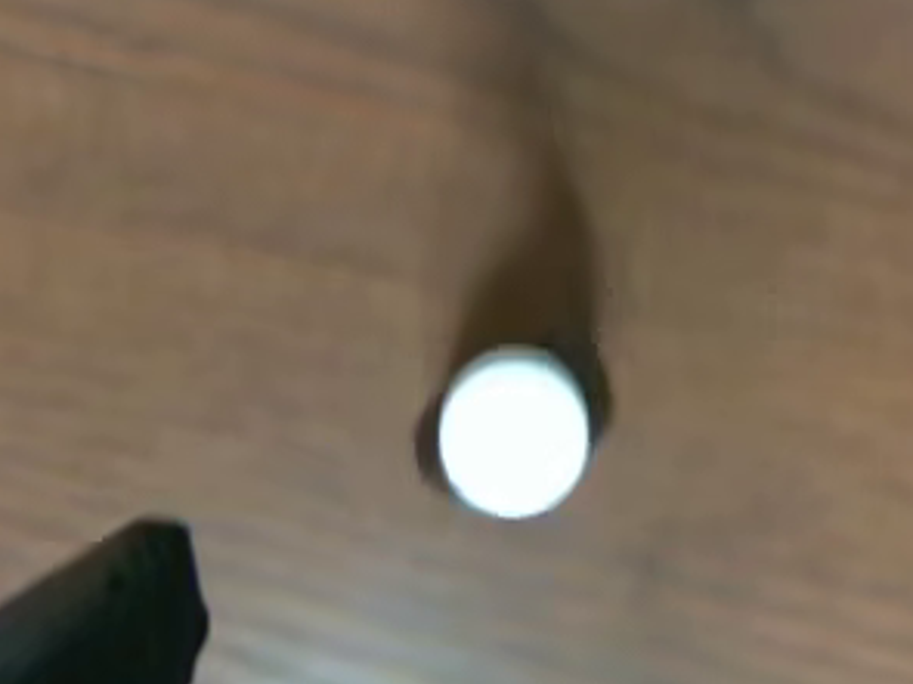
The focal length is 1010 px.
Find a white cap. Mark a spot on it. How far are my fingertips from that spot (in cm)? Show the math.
Where the fingertips would meet: at (547, 564), depth ≈ 9.5 cm
White cap: at (518, 410), depth ≈ 20.0 cm
Ahead = object depth − fingertip depth = 20.0 − 9.5 = 10.5 cm
Right of the fingertips ≈ -0.7 cm
Down from the fingertips ≈ 0.6 cm
Straight-line distance = √(ahead² + right² + down²) = √(10.5² + (-0.7)² + 0.6²) = 10.5 cm
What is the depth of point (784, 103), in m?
0.33
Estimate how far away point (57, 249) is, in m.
0.31
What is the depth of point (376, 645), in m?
0.30
